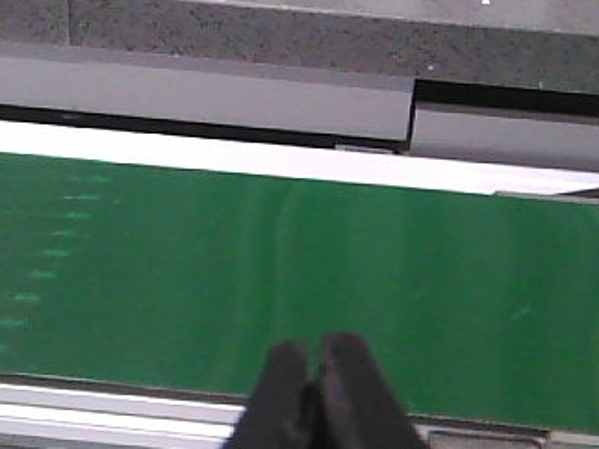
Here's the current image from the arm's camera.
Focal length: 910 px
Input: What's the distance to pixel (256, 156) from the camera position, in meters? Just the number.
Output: 0.587
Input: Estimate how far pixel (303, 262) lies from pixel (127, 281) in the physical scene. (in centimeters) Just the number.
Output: 6.6
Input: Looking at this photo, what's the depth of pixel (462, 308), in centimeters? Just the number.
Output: 33.0
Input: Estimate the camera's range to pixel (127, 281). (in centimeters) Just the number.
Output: 33.5
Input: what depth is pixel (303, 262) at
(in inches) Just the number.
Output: 13.8
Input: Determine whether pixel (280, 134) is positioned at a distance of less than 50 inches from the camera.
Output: yes
